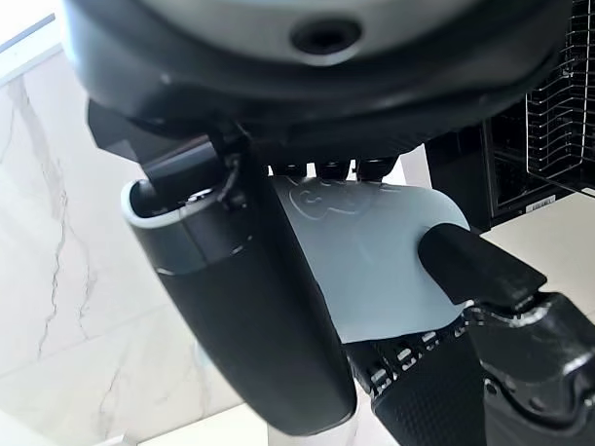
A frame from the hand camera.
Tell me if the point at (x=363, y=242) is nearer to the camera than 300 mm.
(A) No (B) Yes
B
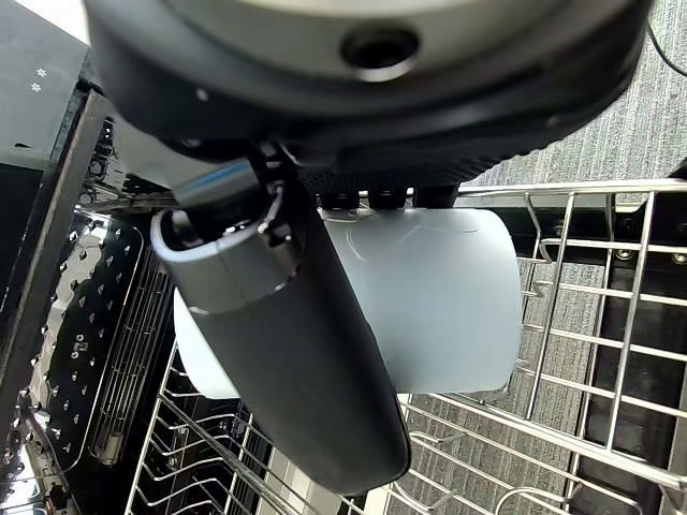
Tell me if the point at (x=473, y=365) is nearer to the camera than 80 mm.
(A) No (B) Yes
A
